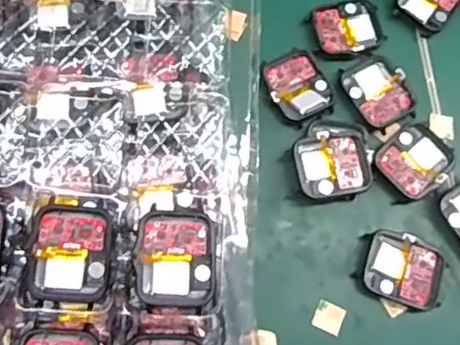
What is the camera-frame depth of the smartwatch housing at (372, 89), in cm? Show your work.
Opposite edges: (360, 61), (399, 122)
Actual size parallel to the image plane ≈ 4.6 cm
Apparent size = √((399 - 360)² + (122 - 61)²) = 72 px
Focal length ≈ 600 px
Distance = focal length · actual size / apparent size = 600 · 4.6 / 72 = 38.3 cm
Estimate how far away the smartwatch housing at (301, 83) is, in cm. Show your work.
Opposite edges: (283, 56), (314, 118)
Actual size parallel to the image plane ≈ 4.4 cm
Apparent size = √((314 - 283)² + (118 - 56)²) = 69 px
Distance = focal length · actual size / apparent size = 600 · 4.4 / 69 = 38.3 cm
